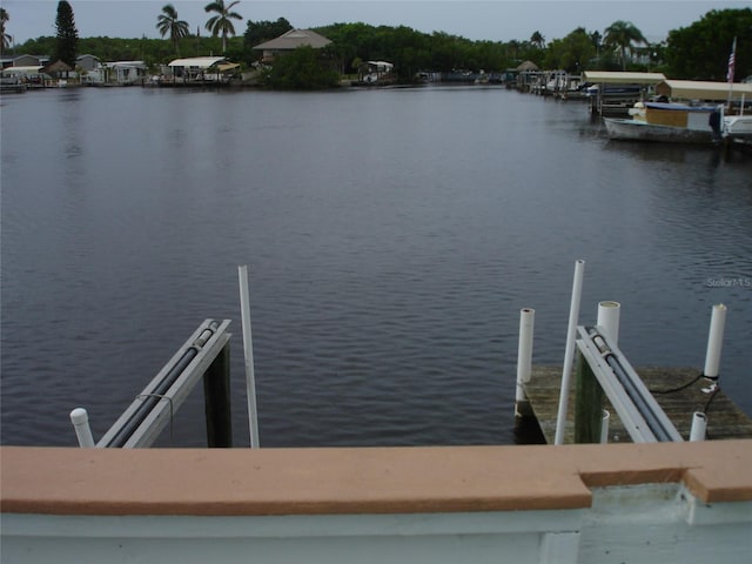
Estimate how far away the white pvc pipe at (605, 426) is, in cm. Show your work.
Edges: (606, 409), (604, 443)
Physical size ≈ 32.0 cm
Apparent size = sqrt((606 - 604)^2 + (443 - 409)^2) = 34 px
Focal length ≈ 800 px
Depth = focal length * physical size / apparent size = 800 * 32.0 / 34 = 752.9 cm
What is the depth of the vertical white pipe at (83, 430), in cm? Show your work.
Edges: (76, 407), (86, 448)
Physical size ≈ 28.5 cm
Apparent size = sqrt((86 - 76)^2 + (448 - 407)^2) = 42 px
Depth = focal length * physical size / apparent size = 800 * 28.5 / 42 = 542.9 cm
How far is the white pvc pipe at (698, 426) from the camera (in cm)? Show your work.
Edges: (700, 411), (696, 441)
Physical size ≈ 24.3 cm
Apparent size = sqrt((700 - 696)^2 + (441 - 411)^2) = 30 px
Depth = focal length * physical size / apparent size = 800 * 24.3 / 30 = 648.0 cm
